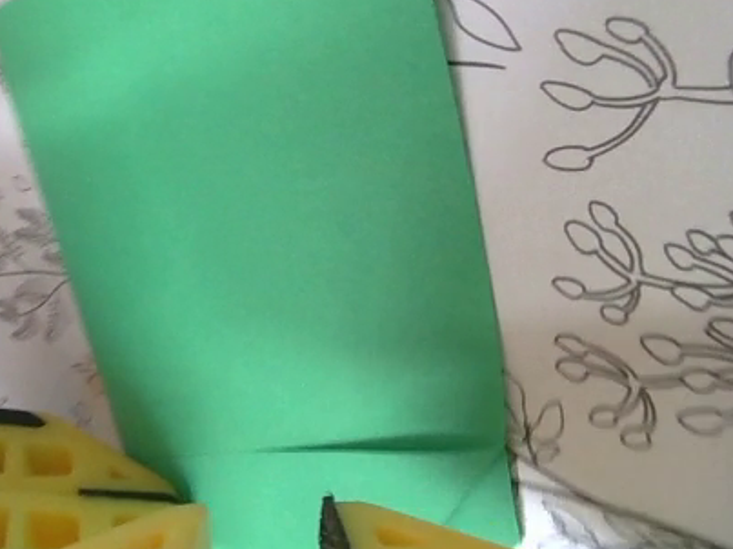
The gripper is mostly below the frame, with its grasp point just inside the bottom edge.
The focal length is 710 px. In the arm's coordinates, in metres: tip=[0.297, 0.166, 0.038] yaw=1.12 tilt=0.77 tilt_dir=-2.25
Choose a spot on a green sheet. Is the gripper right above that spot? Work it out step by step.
Green sheet: pixel (230, 80)
Spot straight below the gripper: (389, 450)
Error right in the picture ~ -0.031 m
Error up in the picture ~ 0.056 m
Picture right, in the arm's axes = (cos(yaw), sin(yaw)) = (cos(1.12), sin(1.12)) = (0.436, 0.900)
Picture up, in the arm's axes = (-sin(yaw), cos(yaw)) = (-0.900, 0.436)
Move = error right * picture right + error up * picture up = -0.031 * (0.436, 0.900) + 0.056 * (-0.900, 0.436) = (-0.064, -0.003) m
Goal = tip + move = (0.297, 0.166) + (-0.064, -0.003) = (0.233, 0.163) m
Distance to move = sqrt((-0.064)**2 + (-0.003)**2) = 0.064 m
Lined up (within 0.02 m)? 0.064 >= 0.02, so no
